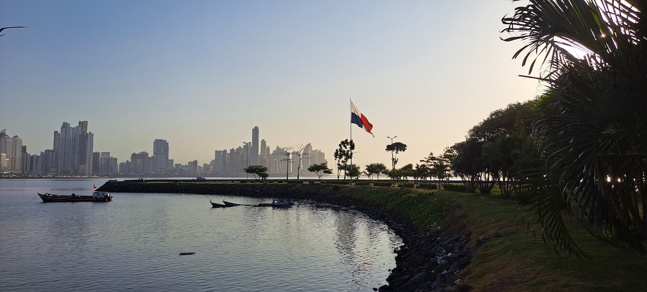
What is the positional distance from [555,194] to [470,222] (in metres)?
19.1

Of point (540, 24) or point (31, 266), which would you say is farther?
point (31, 266)

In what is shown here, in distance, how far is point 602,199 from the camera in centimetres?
927

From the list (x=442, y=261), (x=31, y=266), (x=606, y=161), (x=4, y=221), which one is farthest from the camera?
(x=4, y=221)

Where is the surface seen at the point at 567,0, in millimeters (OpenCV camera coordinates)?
(5916, -3522, 9641)

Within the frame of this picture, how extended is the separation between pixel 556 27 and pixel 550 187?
13.3 feet

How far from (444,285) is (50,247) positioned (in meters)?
34.5

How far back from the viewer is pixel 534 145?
13.4 metres

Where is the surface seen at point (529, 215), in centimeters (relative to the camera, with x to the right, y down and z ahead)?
(1268, 427, 2447)

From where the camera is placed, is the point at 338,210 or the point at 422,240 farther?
the point at 338,210

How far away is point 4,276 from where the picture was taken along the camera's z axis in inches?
974

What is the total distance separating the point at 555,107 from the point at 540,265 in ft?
22.2

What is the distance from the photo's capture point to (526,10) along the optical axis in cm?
1036

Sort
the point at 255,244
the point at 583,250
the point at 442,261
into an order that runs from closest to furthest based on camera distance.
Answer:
the point at 583,250
the point at 442,261
the point at 255,244

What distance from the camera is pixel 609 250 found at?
1462cm

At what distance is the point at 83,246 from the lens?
35.0m

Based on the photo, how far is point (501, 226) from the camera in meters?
23.1

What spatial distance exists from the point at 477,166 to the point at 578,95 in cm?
3894

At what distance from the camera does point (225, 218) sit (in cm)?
5566

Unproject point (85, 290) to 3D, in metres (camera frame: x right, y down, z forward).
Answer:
(-13.00, 7.91, 21.72)

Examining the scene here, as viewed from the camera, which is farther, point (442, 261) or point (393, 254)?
point (393, 254)

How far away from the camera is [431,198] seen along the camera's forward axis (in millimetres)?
47969

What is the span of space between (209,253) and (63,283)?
1028cm
